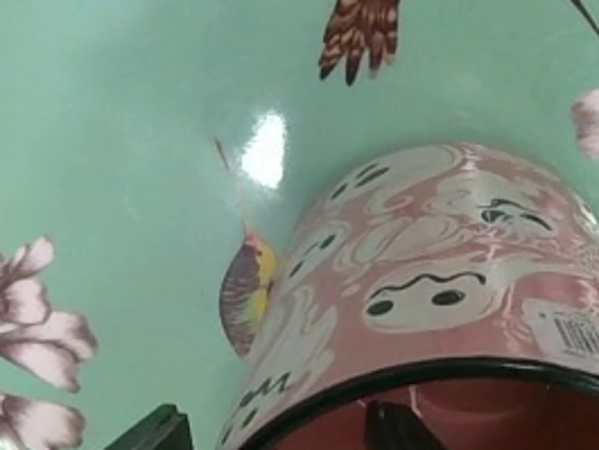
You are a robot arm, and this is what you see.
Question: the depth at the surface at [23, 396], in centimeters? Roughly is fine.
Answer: 26 centimeters.

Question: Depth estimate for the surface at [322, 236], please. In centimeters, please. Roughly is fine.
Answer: 18 centimeters.

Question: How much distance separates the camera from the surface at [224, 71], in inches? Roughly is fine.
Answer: 9 inches.

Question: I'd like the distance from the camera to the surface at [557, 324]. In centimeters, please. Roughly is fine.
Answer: 12 centimeters.

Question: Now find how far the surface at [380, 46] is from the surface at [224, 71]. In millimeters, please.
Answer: 38 millimeters.

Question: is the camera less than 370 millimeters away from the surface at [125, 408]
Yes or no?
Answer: Yes.

